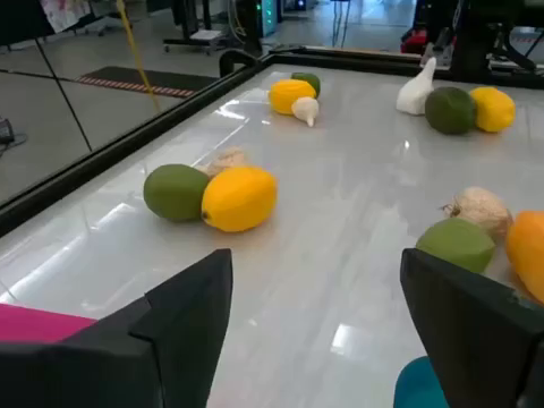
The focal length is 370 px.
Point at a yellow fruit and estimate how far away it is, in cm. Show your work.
Location: (240, 193)
Opposite edges: (203, 199), (275, 199)
Apparent size = 275 − 203 = 72 px
Actual size ≈ 6.0 cm
Depth = focal length × actual size / apparent size = 370 × 6.0 / 72 = 30.8 cm
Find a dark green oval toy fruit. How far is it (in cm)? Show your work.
Location: (450, 102)
Opposite edges: (450, 87), (450, 134)
Apparent size = 134 − 87 = 47 px
Actual size ≈ 5.6 cm
Depth = focal length × actual size / apparent size = 370 × 5.6 / 47 = 44.1 cm
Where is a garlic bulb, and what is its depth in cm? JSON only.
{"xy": [477, 205], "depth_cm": 27.6}
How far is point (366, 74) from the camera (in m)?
0.660
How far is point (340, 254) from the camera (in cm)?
28.8
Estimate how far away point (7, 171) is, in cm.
203.9
